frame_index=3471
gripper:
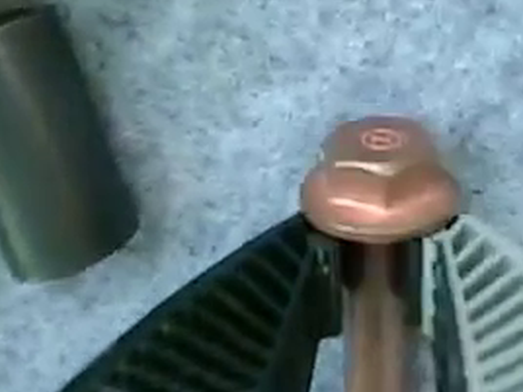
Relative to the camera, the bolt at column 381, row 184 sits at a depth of 107 millimetres.
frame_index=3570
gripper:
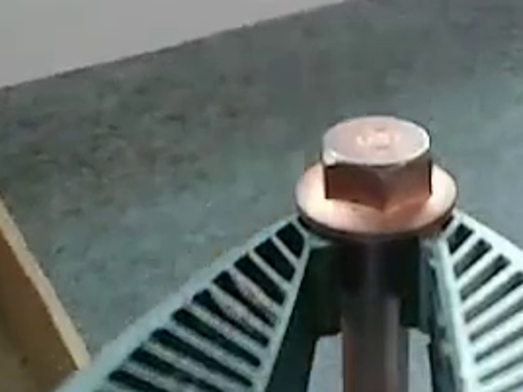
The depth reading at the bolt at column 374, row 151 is 107 millimetres.
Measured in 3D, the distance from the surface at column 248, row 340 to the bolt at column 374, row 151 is 27 millimetres.
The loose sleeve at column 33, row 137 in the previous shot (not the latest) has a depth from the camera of 109 millimetres.
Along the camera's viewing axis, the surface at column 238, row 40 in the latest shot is 511 millimetres out.
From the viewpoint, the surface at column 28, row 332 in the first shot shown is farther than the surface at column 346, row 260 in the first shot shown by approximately 24 millimetres.
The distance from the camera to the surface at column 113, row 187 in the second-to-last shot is 118 millimetres.
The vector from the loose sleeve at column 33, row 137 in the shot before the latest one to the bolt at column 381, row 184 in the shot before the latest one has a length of 41 millimetres.
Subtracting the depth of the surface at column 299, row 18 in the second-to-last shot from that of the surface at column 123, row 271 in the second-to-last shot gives 24 millimetres.
